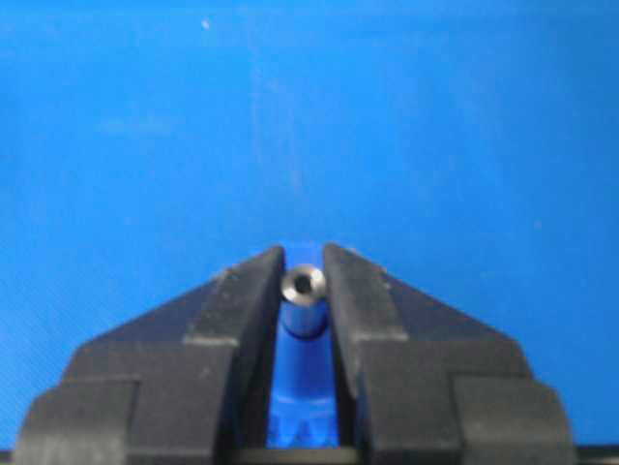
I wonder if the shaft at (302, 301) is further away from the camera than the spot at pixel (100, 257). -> no
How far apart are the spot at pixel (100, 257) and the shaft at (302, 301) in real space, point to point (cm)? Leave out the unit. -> 10.2
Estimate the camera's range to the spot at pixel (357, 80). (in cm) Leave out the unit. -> 27.7
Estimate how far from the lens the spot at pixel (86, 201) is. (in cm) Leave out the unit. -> 23.5
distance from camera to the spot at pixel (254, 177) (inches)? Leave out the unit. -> 9.8
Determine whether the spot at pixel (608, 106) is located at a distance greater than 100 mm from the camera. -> yes
